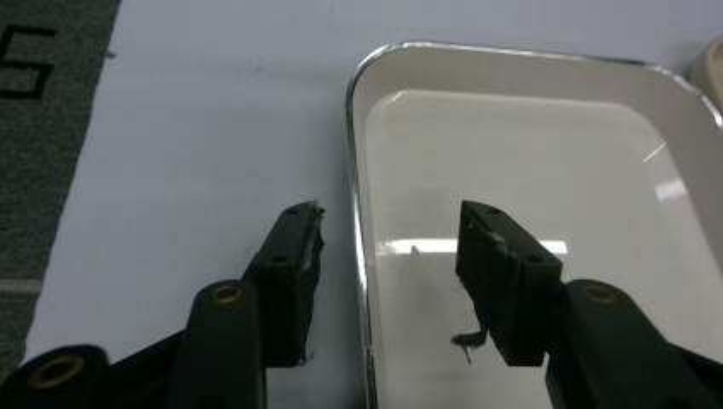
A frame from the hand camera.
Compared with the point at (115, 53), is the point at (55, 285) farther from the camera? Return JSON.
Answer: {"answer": false}
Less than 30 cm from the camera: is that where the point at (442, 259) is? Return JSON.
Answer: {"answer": true}
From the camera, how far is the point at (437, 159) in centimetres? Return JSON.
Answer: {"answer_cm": 13.9}
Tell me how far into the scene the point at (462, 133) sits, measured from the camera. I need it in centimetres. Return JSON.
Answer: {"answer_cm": 14.4}
